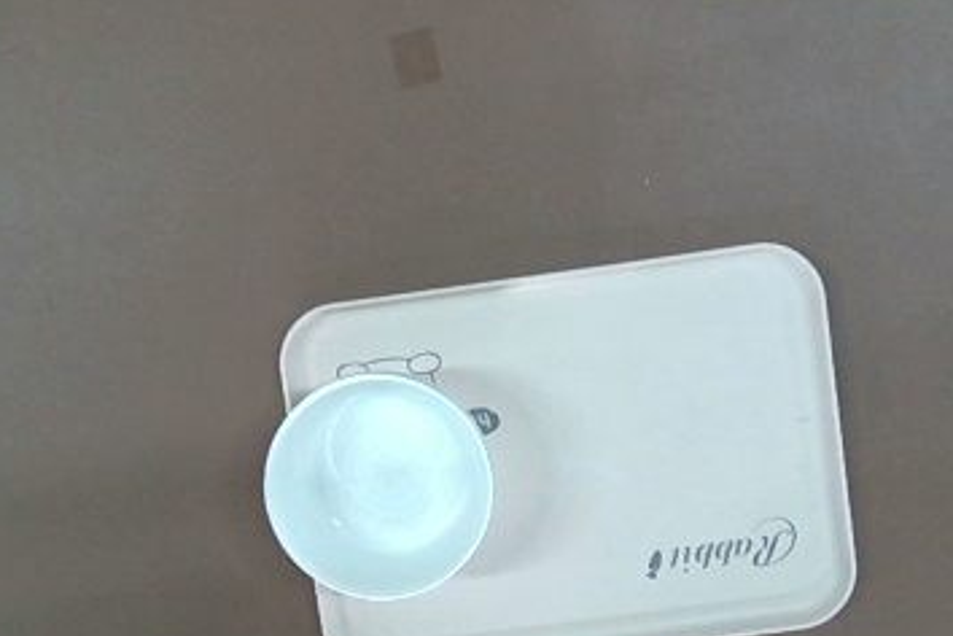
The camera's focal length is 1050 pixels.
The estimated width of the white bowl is 11.7 centimetres.
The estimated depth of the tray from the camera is 58.2 centimetres.
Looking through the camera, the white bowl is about 58.0 centimetres away.
